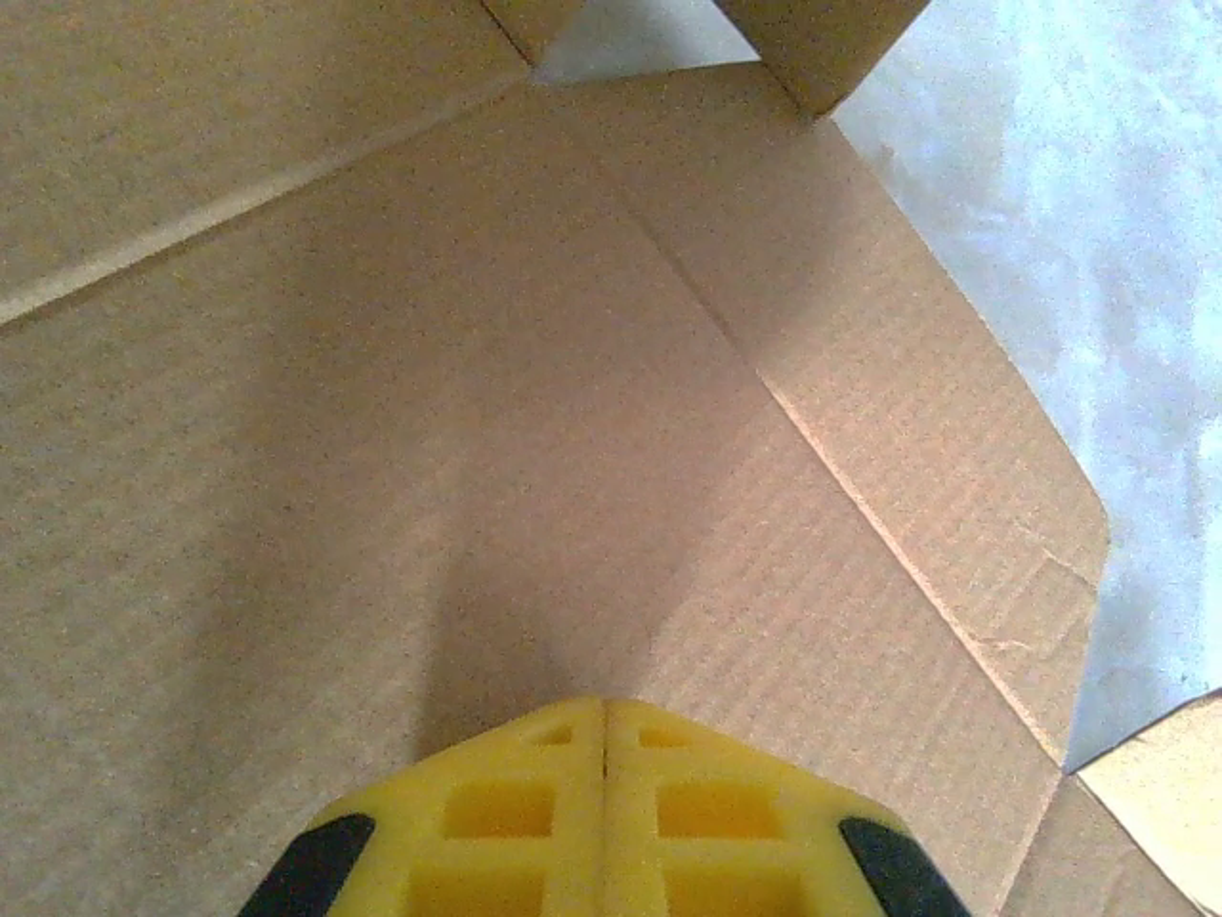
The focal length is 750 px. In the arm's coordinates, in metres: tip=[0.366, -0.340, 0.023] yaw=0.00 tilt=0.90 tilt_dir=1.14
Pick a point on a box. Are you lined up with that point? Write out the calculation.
Box: pixel (451, 396)
Where the gripper would land if lowered straight down: (583, 738)
Gap right in the picture ≈ -0.021 m
Gap up in the picture ≈ 0.045 m
Picture right, in the arm's axes = (cos(yaw), sin(yaw)) = (cos(0.00), sin(0.00)) = (1.000, 0.000)
Picture up, in the arm's axes = (-sin(yaw), cos(yaw)) = (0.000, 1.000)
Move = gap right · picture right + gap up · picture up = -0.021 · (1.000, 0.000) + 0.045 · (0.000, 1.000) = (-0.021, 0.045) m
New position = tip + move = (0.366, -0.340) + (-0.021, 0.045) = (0.345, -0.295) m
Distance to move = √((-0.021)² + 0.045²) = 0.050 m
Lined up (within 0.02 m)? 0.050 ≥ 0.02, so no
